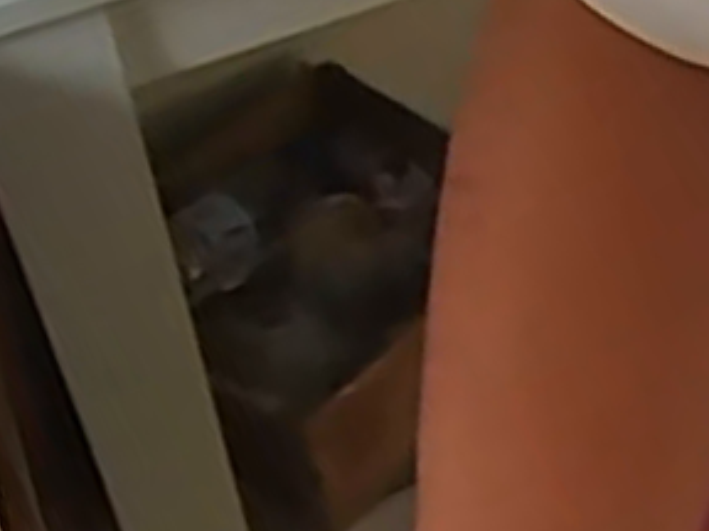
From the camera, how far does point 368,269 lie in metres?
1.298

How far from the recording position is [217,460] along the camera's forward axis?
3.639ft

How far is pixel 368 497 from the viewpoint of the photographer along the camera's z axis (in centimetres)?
119.3

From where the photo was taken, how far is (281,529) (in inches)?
46.06

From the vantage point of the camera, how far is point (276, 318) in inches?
49.40

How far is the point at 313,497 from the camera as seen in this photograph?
116.4 cm

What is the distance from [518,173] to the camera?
1.077 feet

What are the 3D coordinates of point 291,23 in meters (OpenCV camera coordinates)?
(-0.033, -0.129, 0.807)

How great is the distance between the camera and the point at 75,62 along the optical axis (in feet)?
2.489

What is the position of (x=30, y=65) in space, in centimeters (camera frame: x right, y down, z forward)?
(-15.6, -9.7, 74.4)

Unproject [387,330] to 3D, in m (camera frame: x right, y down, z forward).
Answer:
(0.029, 0.055, 1.297)

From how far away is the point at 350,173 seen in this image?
1.314 meters
